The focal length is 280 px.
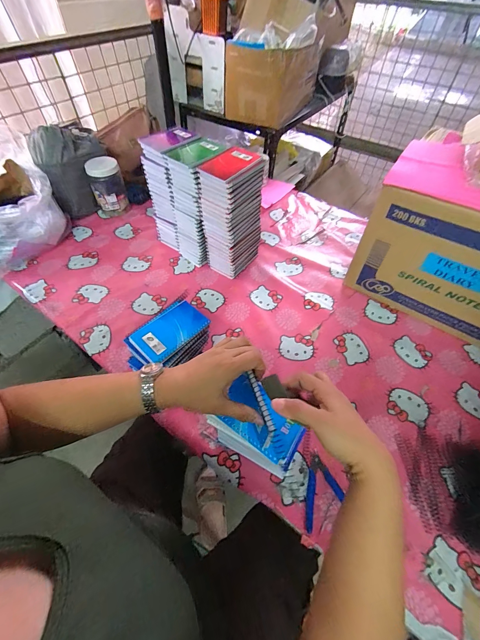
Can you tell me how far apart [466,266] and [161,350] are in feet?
2.037

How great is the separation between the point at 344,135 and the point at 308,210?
38.56 inches

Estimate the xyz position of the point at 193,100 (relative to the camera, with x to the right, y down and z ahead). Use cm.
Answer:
(-19.5, -92.1, 119.1)

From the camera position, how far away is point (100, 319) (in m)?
0.706

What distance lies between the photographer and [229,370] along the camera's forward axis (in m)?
0.344

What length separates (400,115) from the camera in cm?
146.1

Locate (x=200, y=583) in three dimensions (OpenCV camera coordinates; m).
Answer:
(-0.065, 0.428, 0.461)

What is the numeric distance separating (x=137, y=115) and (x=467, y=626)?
4.884 feet

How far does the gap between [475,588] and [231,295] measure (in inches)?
26.74

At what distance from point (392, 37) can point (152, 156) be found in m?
1.419

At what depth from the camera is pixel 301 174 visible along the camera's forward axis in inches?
53.12

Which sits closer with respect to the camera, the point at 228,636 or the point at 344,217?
the point at 228,636

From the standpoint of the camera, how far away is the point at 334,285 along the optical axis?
79.5cm

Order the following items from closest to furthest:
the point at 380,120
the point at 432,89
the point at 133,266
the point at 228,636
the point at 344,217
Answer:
1. the point at 228,636
2. the point at 133,266
3. the point at 344,217
4. the point at 432,89
5. the point at 380,120

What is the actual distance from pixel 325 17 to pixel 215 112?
0.449 meters

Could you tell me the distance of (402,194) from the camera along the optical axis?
0.557m

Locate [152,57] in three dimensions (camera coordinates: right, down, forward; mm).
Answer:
(-321, -961, 1040)

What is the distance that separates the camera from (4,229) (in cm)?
74.5

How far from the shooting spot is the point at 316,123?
1698 millimetres

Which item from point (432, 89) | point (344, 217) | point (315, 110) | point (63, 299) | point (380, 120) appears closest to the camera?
point (63, 299)

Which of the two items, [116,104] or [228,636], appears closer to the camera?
[228,636]

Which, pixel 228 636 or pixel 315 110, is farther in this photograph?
pixel 315 110

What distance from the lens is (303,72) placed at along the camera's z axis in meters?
1.012
